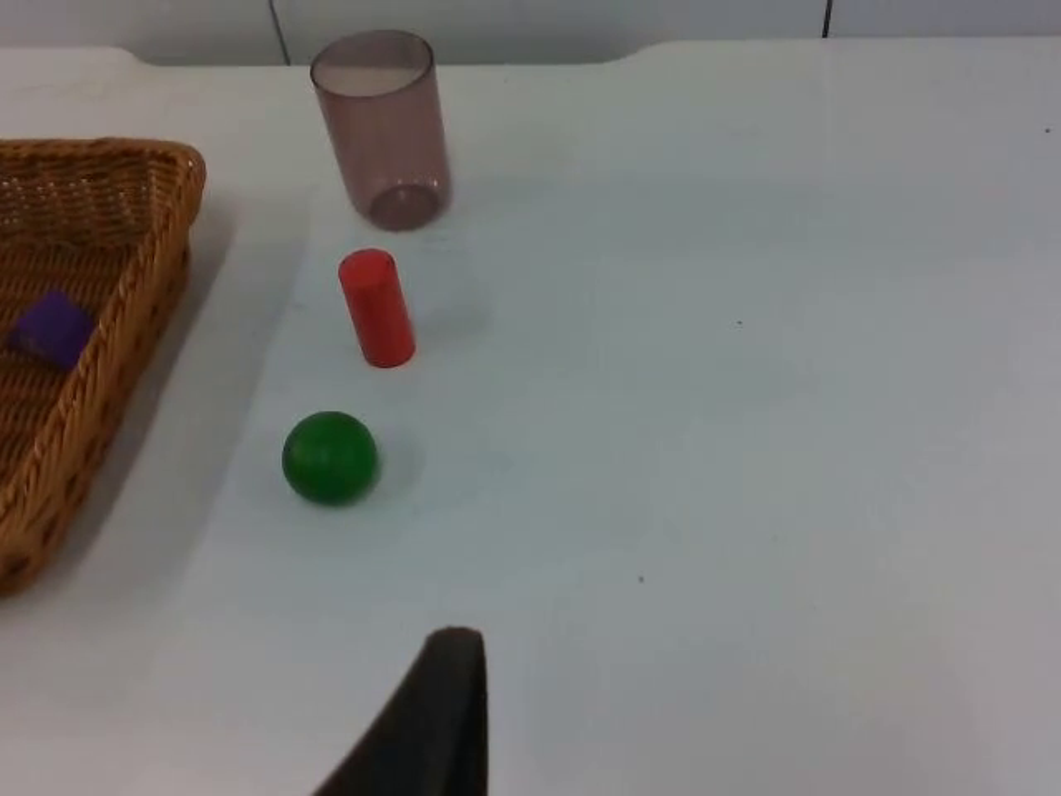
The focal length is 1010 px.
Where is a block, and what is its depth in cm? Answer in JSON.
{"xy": [50, 325], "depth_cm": 54.3}
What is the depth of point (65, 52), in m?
0.809
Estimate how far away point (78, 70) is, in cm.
78.9
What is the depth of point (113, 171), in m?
0.599
